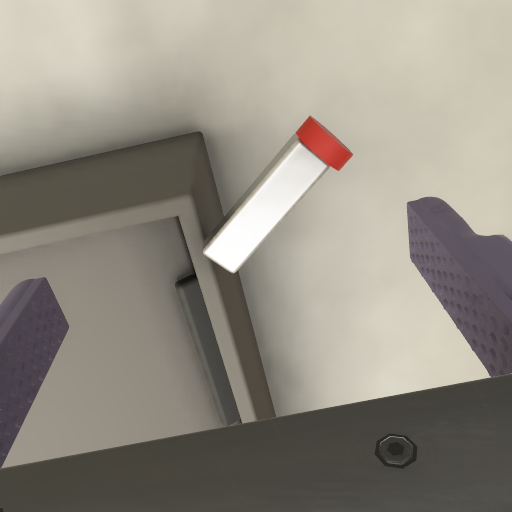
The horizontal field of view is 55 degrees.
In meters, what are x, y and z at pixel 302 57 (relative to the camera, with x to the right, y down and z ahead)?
(0.024, -0.104, 0.257)

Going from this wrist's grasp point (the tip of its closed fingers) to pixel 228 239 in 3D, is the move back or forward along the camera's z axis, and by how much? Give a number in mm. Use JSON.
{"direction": "forward", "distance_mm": 27}

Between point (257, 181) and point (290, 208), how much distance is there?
0.050 ft

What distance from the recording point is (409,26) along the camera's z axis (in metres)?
0.254

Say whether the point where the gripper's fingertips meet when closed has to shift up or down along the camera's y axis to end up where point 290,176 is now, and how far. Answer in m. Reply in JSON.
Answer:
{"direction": "up", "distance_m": 0.031}

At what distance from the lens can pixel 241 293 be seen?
0.301 metres

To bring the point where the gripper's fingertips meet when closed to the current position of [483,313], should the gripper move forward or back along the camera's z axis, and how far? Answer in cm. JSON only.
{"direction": "back", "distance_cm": 5.0}

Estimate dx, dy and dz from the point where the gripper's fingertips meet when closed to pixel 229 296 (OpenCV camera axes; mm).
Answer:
(-4, 16, 80)

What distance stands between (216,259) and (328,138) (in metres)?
0.061

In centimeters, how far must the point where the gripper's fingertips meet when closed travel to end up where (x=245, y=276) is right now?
16.5

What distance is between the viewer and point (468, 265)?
0.109 metres

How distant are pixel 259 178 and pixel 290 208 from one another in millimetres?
15

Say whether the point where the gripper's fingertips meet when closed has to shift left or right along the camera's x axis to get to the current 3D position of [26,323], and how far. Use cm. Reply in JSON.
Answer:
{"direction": "left", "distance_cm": 5.4}

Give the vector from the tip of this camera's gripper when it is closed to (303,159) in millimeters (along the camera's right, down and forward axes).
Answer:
(24, -36, 15)

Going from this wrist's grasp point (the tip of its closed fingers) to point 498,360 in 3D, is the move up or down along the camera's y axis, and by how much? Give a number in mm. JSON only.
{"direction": "down", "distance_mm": 17}

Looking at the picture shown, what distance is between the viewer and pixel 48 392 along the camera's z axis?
0.902 feet

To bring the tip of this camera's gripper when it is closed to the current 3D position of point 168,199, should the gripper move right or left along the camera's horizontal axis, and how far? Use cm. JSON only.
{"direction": "left", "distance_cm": 2.5}

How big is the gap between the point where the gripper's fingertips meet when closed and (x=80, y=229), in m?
0.070

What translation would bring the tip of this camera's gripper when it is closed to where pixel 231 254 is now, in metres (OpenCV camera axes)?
(-0.001, -0.004, 0.030)

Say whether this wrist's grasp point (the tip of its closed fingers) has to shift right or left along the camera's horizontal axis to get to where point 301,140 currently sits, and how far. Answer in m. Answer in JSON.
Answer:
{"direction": "right", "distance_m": 0.023}
